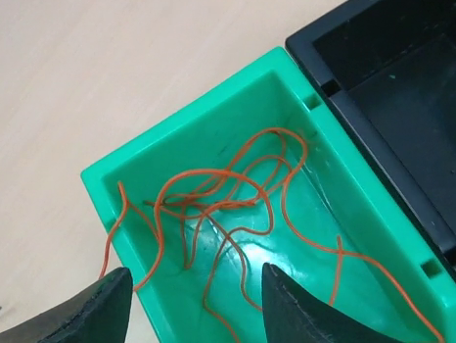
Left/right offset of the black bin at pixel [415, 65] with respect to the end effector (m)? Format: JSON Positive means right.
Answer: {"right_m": 0.14}
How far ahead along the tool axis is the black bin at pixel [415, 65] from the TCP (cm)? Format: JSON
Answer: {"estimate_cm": 15}
